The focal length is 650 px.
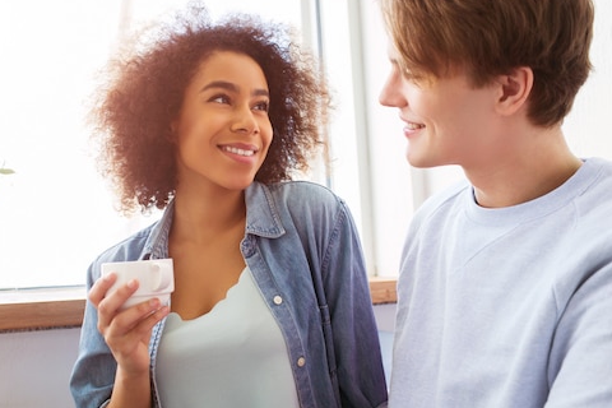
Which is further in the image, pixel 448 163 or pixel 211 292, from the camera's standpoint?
pixel 211 292

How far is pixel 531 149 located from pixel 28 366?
3.38ft

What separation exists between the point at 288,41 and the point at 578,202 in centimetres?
74

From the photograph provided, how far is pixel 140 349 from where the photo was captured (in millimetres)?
988

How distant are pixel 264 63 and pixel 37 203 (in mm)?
724

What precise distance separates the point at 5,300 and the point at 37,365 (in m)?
0.15

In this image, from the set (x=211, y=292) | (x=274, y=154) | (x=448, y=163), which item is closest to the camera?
(x=448, y=163)

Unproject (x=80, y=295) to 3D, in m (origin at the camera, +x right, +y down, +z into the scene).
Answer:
(-0.50, 0.20, 1.44)

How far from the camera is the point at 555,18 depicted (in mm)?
825

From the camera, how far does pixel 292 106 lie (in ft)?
4.41

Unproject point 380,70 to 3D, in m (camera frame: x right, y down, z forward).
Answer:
(0.19, -0.35, 1.71)

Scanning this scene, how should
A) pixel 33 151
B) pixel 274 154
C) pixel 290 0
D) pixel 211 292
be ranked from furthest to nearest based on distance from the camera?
pixel 290 0 → pixel 33 151 → pixel 274 154 → pixel 211 292

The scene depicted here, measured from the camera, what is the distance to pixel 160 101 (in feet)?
3.95

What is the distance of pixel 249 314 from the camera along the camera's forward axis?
106 centimetres

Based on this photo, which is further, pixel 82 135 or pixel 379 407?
pixel 82 135

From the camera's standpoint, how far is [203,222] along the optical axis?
120cm

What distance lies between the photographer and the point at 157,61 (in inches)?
48.4

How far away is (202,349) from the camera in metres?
1.04

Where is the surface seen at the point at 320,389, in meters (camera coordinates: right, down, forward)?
(0.02, 0.31, 1.08)

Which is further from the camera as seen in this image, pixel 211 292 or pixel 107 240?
pixel 107 240

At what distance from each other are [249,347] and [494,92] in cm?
54

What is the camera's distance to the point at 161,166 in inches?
50.1

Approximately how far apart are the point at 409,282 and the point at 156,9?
3.67 ft
